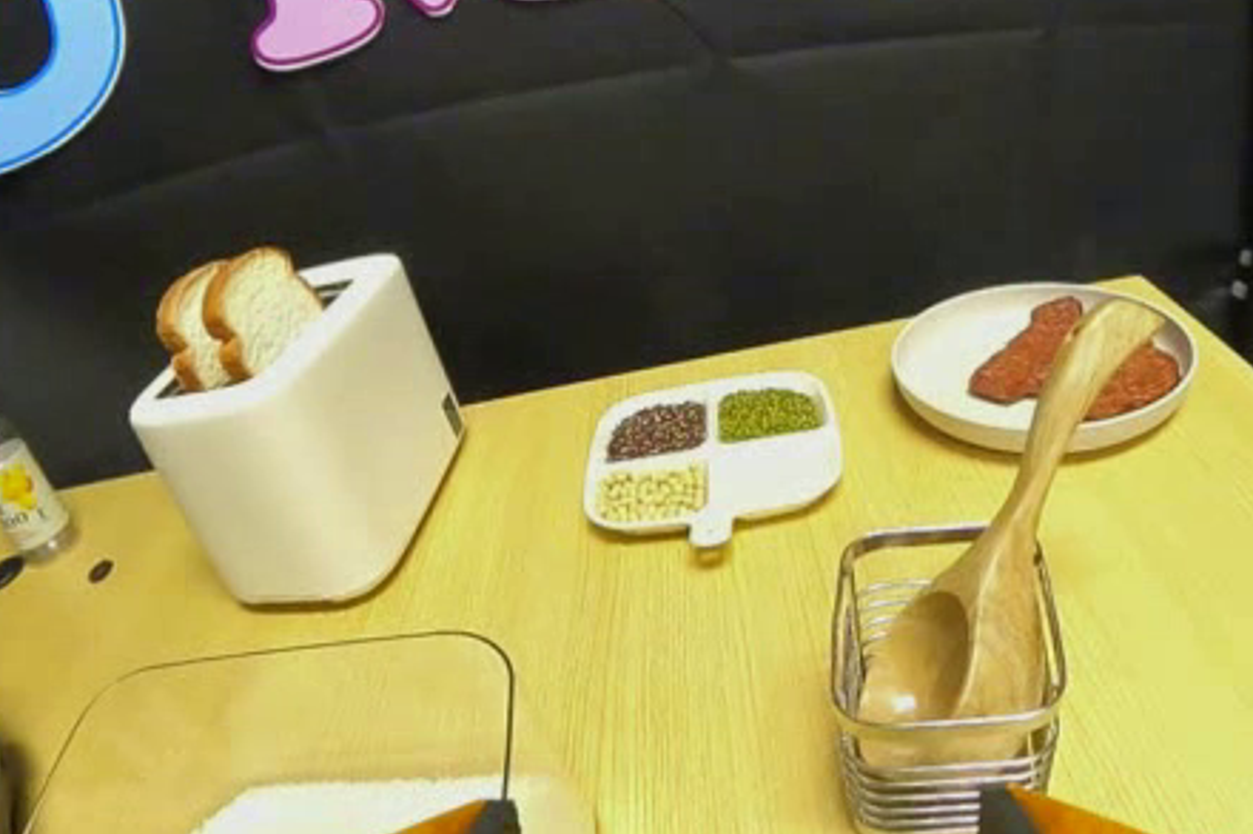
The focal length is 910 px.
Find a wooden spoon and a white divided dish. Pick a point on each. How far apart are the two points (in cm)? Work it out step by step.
Wooden spoon: at (952, 664), depth ≈ 31.1 cm
White divided dish: at (750, 479), depth ≈ 56.8 cm
Gap across the image ≈ 8.9 cm
Depth gap = 56.8 - 31.1 = 25.7 cm
Straight-line distance = √(gap across the image² + depth gap²) = √(8.9² + 25.7²) = 27.2 cm
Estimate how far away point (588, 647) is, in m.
0.47
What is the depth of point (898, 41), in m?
0.77
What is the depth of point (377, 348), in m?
0.58
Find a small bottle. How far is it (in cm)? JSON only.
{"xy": [4, 471], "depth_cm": 57.7}
